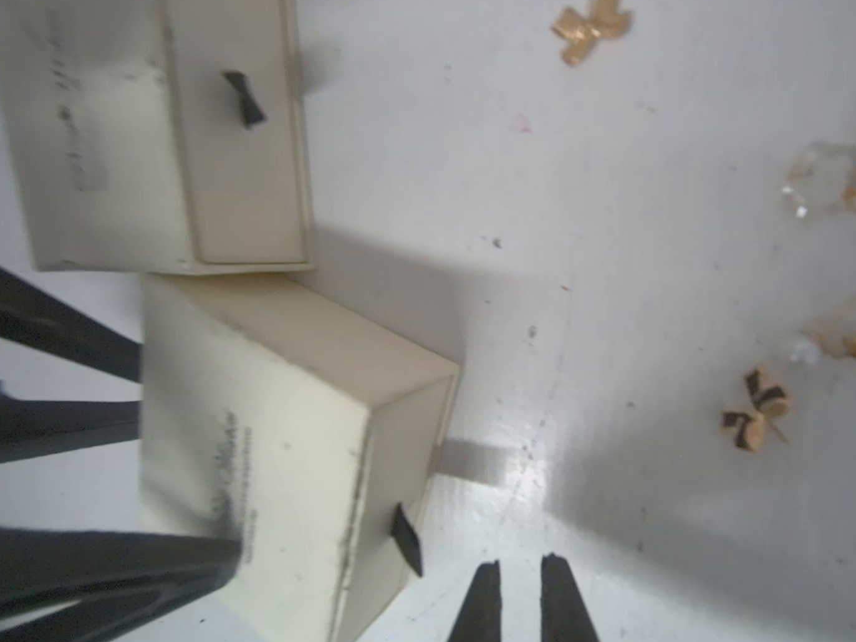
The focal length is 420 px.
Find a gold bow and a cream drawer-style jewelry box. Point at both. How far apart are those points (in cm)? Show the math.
Gold bow: at (607, 22), depth ≈ 8.8 cm
Cream drawer-style jewelry box: at (146, 46), depth ≈ 9.6 cm
Difference across the image ≈ 10.4 cm
Depth difference = 9.6 − 8.8 = 0.8 cm
Total distance = √(difference across the image² + depth difference²) = √(10.4² + 0.8²) = 10.4 cm
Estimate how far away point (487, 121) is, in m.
0.101
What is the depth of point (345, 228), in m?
0.121
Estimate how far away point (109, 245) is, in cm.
11.3
